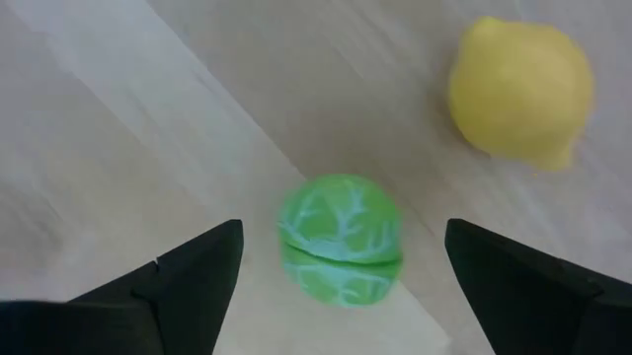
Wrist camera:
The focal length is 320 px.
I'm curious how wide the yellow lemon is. 0.048 m
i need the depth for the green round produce 0.112 m
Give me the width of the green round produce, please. 0.043 m
